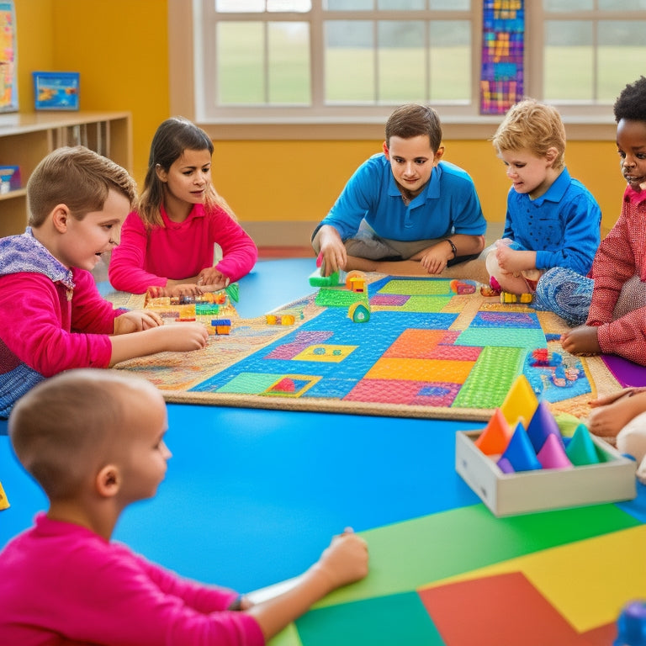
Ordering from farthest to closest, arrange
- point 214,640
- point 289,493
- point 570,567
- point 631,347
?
1. point 631,347
2. point 289,493
3. point 570,567
4. point 214,640

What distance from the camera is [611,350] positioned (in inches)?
76.6

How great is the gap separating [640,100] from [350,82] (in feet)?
8.96

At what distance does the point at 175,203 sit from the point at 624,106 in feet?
4.32

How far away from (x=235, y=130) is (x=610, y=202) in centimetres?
172

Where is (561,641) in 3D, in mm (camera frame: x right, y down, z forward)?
(236, 315, 935)

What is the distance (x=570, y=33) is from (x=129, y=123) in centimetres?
205

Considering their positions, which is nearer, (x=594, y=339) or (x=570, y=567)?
(x=570, y=567)

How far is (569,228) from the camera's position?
2467 millimetres

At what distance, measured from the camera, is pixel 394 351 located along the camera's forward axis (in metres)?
1.98

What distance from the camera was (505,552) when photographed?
1122 mm

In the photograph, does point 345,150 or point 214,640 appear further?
point 345,150

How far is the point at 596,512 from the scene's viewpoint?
1227mm

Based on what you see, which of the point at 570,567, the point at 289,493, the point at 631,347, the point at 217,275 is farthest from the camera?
the point at 217,275

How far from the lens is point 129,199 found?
5.78ft

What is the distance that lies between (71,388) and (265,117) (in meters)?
3.75

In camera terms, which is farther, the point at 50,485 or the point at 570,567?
the point at 570,567

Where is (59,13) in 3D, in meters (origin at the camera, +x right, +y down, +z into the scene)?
(-1.22, -1.43, 4.37)

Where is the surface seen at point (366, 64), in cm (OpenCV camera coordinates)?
(20, -120, 439)

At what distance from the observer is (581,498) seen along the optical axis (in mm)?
1242

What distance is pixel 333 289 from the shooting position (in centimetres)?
258

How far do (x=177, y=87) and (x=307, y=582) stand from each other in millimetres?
3640

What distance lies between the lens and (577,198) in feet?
8.11
